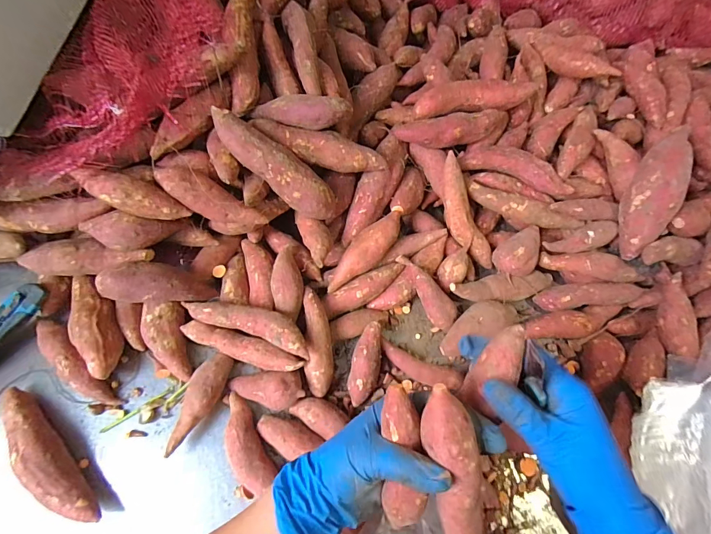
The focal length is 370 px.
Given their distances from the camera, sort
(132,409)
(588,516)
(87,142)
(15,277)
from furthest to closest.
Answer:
(15,277)
(132,409)
(87,142)
(588,516)

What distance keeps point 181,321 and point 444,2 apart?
732 millimetres

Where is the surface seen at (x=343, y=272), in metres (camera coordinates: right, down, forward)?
(-0.016, 0.007, 0.493)

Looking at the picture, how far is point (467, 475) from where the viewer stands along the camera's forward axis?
23.8cm

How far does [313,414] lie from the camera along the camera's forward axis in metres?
0.439

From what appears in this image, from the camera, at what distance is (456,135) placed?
0.516 metres

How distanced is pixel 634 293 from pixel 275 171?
491 millimetres

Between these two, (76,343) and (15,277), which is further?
(15,277)

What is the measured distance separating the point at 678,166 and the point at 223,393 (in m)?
0.626

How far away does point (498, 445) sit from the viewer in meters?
0.256

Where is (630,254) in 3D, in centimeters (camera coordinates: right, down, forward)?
(36.4, -1.7, 49.3)

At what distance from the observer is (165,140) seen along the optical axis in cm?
44.2

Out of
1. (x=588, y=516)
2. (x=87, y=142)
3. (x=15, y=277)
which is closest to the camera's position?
(x=588, y=516)

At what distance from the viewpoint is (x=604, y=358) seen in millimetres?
469

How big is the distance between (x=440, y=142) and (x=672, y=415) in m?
0.417

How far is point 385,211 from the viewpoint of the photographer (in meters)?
0.538

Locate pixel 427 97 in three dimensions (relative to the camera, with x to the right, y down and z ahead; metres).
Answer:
(0.100, -0.235, 0.517)

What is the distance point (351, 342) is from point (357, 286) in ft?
0.259

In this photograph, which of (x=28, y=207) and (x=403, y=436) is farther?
(x=28, y=207)

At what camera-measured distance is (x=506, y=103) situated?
53.2cm

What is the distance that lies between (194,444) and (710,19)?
106.0cm

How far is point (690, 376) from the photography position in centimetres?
41.9

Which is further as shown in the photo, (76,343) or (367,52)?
(367,52)
